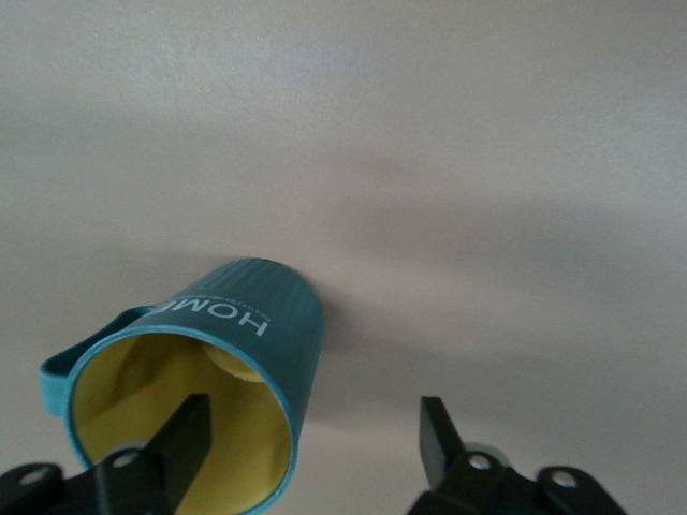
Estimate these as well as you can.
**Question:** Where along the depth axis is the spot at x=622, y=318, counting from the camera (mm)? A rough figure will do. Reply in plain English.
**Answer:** 218 millimeters from the camera.

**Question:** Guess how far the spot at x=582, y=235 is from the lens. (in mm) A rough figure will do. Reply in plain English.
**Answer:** Close to 209 millimeters.

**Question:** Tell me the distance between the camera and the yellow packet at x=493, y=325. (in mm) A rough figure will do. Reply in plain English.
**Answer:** I can't spot any yellow packet.

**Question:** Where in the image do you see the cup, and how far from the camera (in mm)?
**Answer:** x=258, y=322, 155 millimeters

